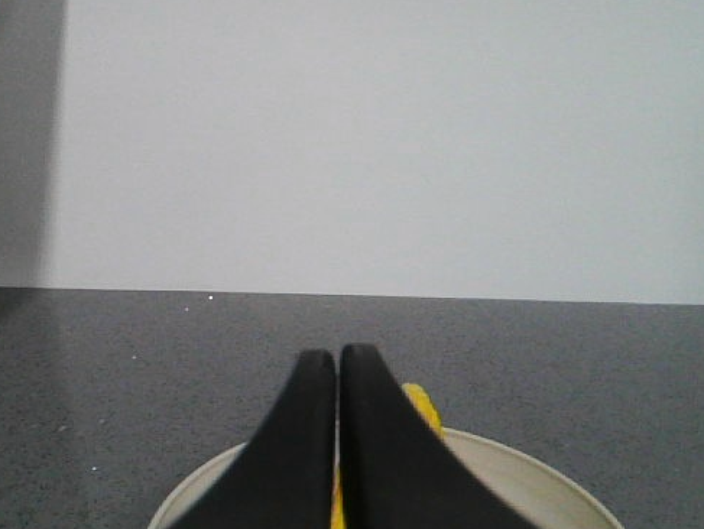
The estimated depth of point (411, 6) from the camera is 24.2 in.
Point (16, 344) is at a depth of 20.8 in.
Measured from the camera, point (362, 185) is 26.0 in away.
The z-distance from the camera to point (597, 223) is 26.8 in.
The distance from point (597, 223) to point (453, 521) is 25.8 in.
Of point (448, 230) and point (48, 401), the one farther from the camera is point (448, 230).
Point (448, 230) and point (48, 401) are 15.0 in apart.
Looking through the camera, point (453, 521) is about 2.6 in away.
